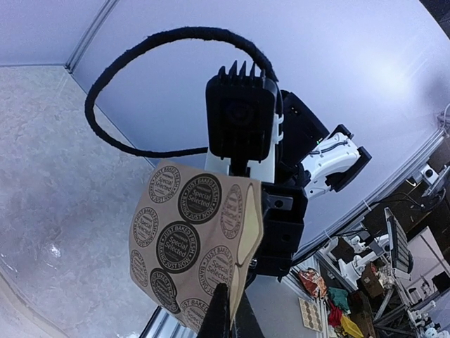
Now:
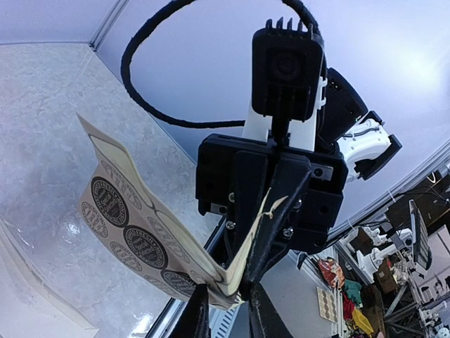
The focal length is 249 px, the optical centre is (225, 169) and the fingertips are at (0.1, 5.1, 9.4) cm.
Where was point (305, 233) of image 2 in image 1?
[269, 260]
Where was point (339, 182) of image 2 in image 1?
[300, 211]
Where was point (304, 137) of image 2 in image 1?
[263, 170]
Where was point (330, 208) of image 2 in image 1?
[291, 235]
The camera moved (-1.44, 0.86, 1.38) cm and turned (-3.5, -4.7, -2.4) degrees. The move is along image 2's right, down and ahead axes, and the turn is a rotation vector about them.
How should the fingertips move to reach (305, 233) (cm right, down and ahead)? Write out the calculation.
Same point in image 1: (269, 260)
Lens distortion: too large to triangulate
Depth by eye ≈ 15.7 cm
Right of the camera ≈ 5.3 cm
Down from the camera ≈ 4.3 cm
From the fingertips = (right, down, depth) - fingertips = (5.3, 4.3, 15.7) - (0.1, 5.1, 9.4) = (5.2, -0.8, 6.3) cm
Between the fingers? no
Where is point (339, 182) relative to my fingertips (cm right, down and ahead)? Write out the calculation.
Same point in image 1: (300, 211)
Lens distortion: too large to triangulate
Depth by eye ≈ 15.3 cm
Right of the camera ≈ 7.6 cm
Down from the camera ≈ 0.9 cm
From the fingertips = (right, down, depth) - fingertips = (7.6, 0.9, 15.3) - (0.1, 5.1, 9.4) = (7.5, -4.2, 5.9) cm
Between the fingers? no
